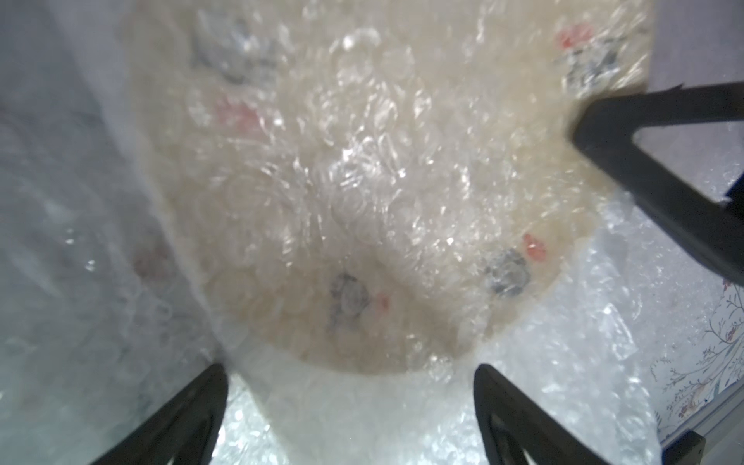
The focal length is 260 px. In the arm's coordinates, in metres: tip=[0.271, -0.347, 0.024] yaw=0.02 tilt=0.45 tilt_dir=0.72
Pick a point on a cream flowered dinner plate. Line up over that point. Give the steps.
Cream flowered dinner plate: pixel (362, 181)
Spot straight below the gripper: (348, 357)
Offset right in the picture ≈ 0.004 m
Offset up in the picture ≈ 0.066 m
Picture right, in the arm's axes = (cos(yaw), sin(yaw)) = (cos(0.02), sin(0.02)) = (1.000, 0.020)
Picture up, in the arm's axes = (-sin(yaw), cos(yaw)) = (-0.020, 1.000)
Move = offset right * picture right + offset up * picture up = 0.004 * (1.000, 0.020) + 0.066 * (-0.020, 1.000) = (0.003, 0.066) m
New position = tip + move = (0.271, -0.347) + (0.003, 0.066) = (0.274, -0.281) m
Length of the move = sqrt(0.003^2 + 0.066^2) = 0.066 m
Lined up already (within 0.02 m)? 0.066 >= 0.02, so no
